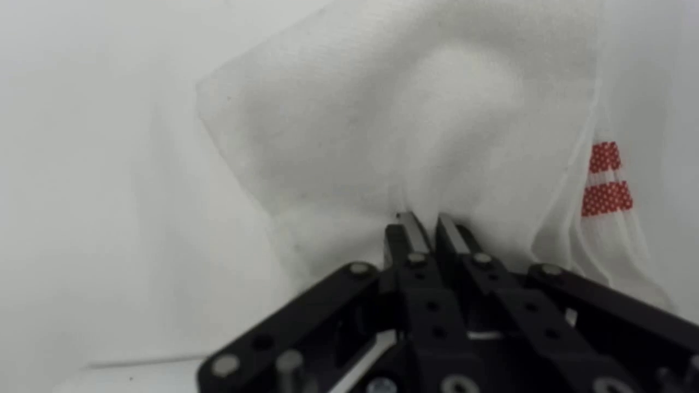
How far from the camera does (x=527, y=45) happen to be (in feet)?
0.467

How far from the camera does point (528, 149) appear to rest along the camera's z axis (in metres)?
0.149

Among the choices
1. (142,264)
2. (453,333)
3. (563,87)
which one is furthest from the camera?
(142,264)

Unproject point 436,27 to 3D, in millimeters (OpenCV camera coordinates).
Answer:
(31, -63, 147)

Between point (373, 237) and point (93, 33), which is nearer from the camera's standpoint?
point (373, 237)

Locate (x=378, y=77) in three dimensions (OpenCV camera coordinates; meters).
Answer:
(0.010, -0.046, 0.154)

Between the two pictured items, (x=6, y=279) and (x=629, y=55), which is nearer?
(x=629, y=55)

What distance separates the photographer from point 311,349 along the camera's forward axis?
0.100m

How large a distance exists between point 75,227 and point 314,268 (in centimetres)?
16.3

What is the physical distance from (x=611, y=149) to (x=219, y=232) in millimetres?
188

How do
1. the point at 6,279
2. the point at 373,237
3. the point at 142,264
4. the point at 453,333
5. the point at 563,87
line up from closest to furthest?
the point at 453,333 → the point at 563,87 → the point at 373,237 → the point at 142,264 → the point at 6,279

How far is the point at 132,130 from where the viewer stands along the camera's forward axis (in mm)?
221

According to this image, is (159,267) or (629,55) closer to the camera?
(629,55)

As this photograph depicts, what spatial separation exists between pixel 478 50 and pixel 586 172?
2.48 inches

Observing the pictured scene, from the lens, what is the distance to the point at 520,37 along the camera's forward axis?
0.142m

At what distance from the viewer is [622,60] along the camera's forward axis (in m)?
0.148

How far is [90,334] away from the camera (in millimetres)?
258

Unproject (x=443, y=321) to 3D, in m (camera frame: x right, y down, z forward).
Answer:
(0.021, 0.029, 0.094)

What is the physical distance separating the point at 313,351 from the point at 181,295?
0.162 meters

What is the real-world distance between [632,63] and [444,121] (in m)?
0.070

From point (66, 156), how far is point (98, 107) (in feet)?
0.125

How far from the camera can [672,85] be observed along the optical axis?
144 millimetres

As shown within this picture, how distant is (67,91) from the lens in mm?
223
